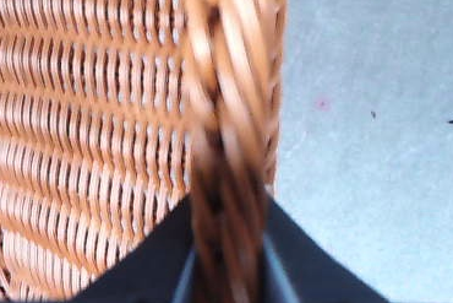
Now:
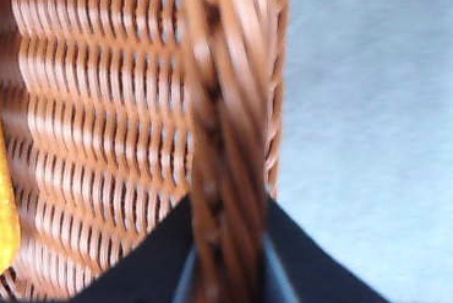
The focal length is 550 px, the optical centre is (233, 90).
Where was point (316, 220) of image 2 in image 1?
out of view
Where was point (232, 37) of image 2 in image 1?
moved
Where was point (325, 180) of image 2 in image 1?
hidden
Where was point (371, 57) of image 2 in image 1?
[348, 180]
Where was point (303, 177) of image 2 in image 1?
hidden
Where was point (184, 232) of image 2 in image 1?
on the gripper
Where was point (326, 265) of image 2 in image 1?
on the gripper
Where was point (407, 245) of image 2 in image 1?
out of view
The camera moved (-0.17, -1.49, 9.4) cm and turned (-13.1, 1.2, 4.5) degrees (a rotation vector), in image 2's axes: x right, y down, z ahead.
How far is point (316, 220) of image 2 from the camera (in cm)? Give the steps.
In image 1: out of view, so can't triangulate
Estimated depth: about 32.9 cm
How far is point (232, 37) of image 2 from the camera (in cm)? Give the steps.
In image 1: it moved, so can't triangulate
Estimated depth: about 9.3 cm
